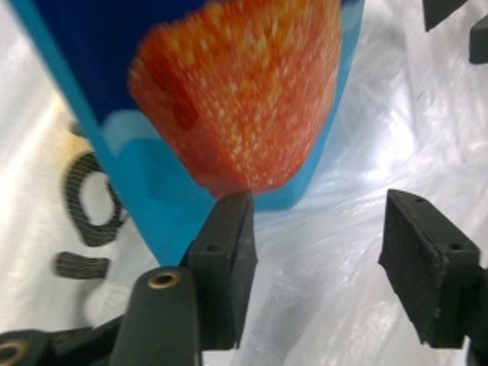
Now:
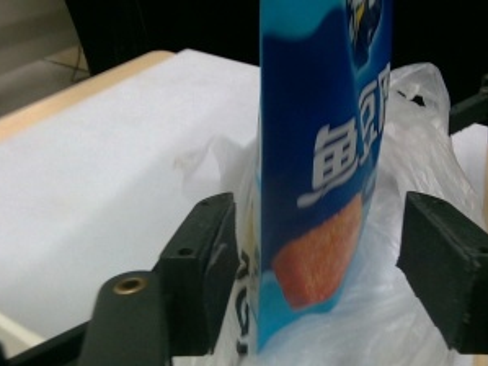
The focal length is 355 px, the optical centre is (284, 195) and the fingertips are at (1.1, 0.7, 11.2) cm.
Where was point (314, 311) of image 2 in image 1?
[263, 207]
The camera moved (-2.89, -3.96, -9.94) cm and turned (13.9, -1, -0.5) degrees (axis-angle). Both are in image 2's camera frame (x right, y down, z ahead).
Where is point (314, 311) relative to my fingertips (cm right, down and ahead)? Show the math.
In image 1: (263, 207)
Lens distortion: small
Corrected for the turn = (263, 207) rotated by (-13.9, 1, 0.5) degrees = (268, 295)
Disparity in x = 268 - 314 = -46 px
Pixels from centre = 268 - 284 = -16 px
Depth = (focal length * move right - pixels from centre * move ahead) / disparity = (355 * (-2.89) - (-16) * (-9.94)) / (-46) = (-1025.95 - 159.04) / (-46) = -1184.99 / (-46) = 25.8 cm
Right of the camera = (x - centre x) * depth / focal length = (314 - 284) * 25.8 / 355 = 2.2 cm
Down from the camera = (y - centre y) * depth / focal length = (311 - 195) * 25.8 / 355 = 8.4 cm
From the fingertips = (right, down, depth) - fingertips = (2.2, 8.4, 25.8) - (1.1, 0.7, 11.2) = (1.1, 7.7, 14.6) cm
If I closed now, would that point be between the fingertips? no
